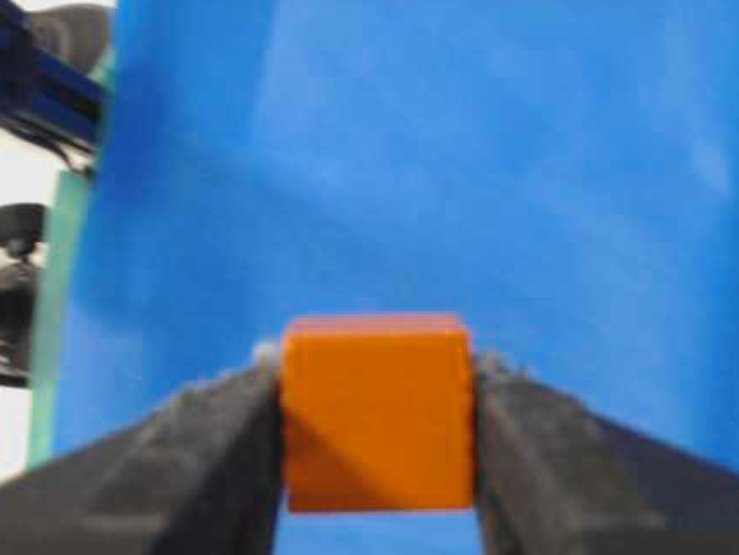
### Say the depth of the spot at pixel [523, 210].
38.9 cm

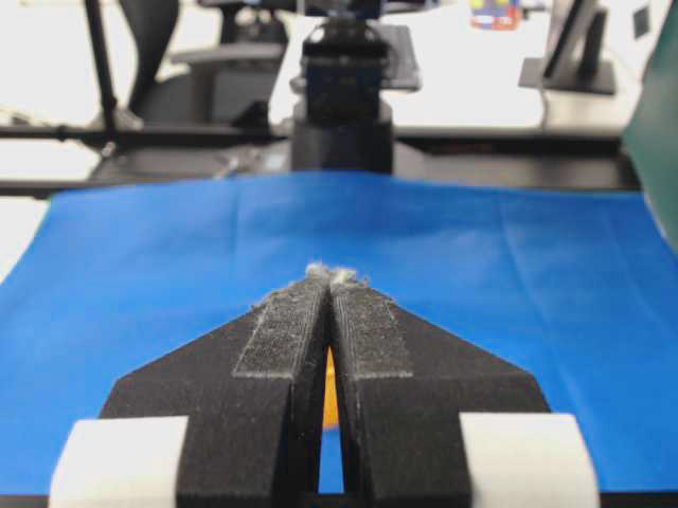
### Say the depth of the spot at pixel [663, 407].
53.9 cm

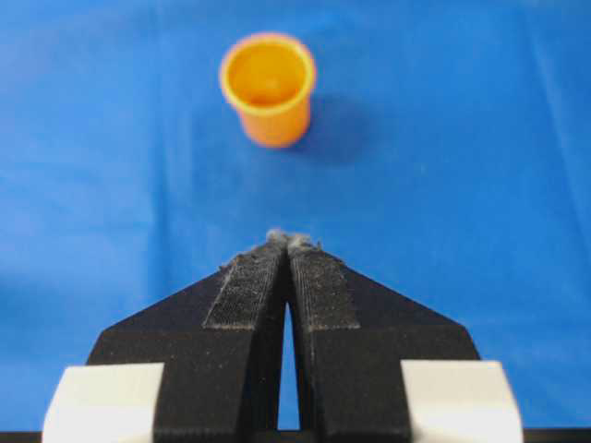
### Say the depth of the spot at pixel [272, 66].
43.6 cm

